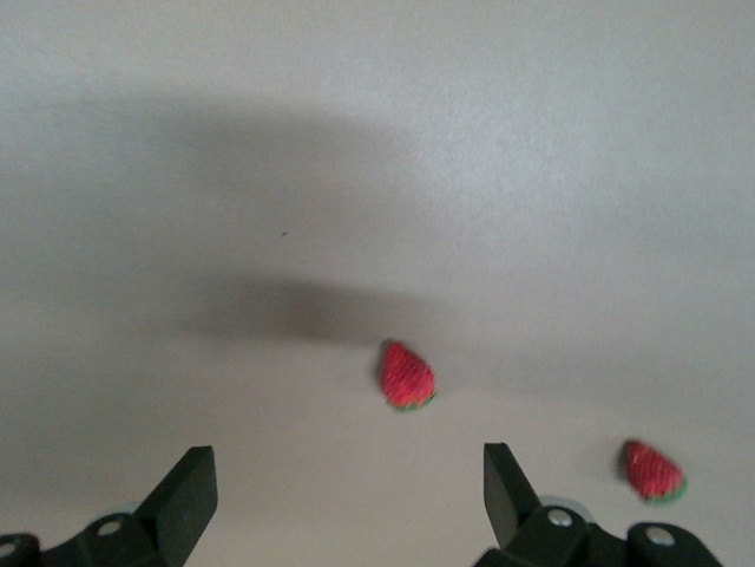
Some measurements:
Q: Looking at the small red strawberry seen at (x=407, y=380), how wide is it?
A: Approx. 3.2 cm
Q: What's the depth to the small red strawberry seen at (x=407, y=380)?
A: Approx. 25.7 cm
